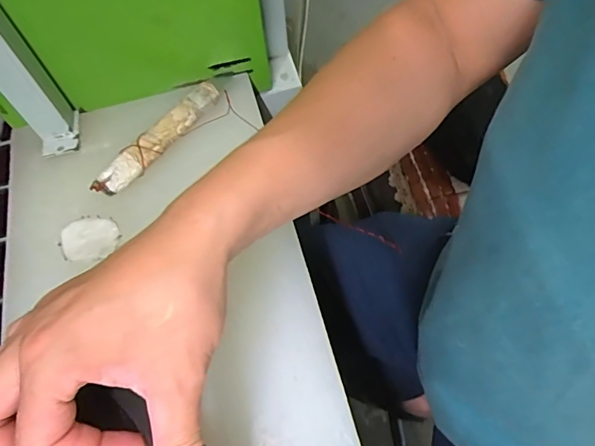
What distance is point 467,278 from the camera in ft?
0.95

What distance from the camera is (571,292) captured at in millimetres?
221

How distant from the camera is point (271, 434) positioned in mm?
307

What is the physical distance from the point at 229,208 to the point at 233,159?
33 mm

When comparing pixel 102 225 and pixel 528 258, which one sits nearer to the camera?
pixel 528 258

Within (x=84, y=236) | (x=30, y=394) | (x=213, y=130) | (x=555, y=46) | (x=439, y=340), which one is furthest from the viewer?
(x=213, y=130)

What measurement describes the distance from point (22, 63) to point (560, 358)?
1.411 ft

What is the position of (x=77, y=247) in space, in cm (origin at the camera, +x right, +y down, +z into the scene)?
(-18.1, 2.0, 37.8)

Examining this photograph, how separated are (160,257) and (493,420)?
24.6 cm

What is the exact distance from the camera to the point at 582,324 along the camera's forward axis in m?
0.22

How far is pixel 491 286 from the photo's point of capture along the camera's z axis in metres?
0.27

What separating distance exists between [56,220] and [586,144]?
1.259 ft

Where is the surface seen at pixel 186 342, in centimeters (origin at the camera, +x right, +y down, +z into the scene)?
(-5.1, 5.5, 21.3)

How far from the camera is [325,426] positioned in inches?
12.09

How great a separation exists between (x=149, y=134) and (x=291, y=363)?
238 millimetres

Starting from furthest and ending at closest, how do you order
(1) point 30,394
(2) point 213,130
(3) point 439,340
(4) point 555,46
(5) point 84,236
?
(2) point 213,130 → (5) point 84,236 → (3) point 439,340 → (4) point 555,46 → (1) point 30,394

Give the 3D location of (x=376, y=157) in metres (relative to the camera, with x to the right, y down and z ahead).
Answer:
(0.053, -0.044, 0.307)

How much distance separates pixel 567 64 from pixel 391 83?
100 millimetres

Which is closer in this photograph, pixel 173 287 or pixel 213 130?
pixel 173 287

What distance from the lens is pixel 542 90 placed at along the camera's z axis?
0.767ft

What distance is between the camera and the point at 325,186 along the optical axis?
0.936 ft

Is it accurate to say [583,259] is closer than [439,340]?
Yes

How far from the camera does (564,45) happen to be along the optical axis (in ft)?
0.73
